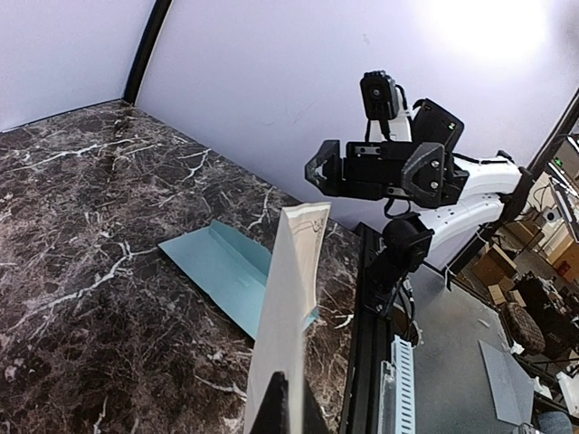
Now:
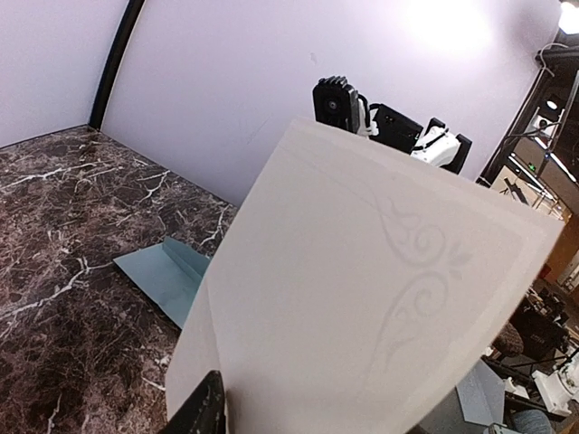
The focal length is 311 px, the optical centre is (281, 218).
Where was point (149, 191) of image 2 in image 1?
[191, 170]
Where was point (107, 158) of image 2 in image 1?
[144, 134]
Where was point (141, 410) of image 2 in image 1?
[195, 412]
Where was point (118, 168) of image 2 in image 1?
[156, 145]
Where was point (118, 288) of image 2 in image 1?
[164, 277]
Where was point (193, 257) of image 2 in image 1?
[242, 242]
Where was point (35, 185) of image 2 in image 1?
[69, 163]
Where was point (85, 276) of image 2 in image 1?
[128, 262]
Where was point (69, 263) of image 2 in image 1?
[110, 248]
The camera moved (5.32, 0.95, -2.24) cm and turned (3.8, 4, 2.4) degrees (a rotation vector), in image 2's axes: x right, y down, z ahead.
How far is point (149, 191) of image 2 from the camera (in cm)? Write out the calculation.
In image 1: (191, 170)
Lens distortion: too large to triangulate
Depth by eye ≈ 61.1 cm
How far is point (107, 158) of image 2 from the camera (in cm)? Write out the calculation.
In image 1: (144, 134)
Lens distortion: too large to triangulate
Depth by eye ≈ 63.1 cm
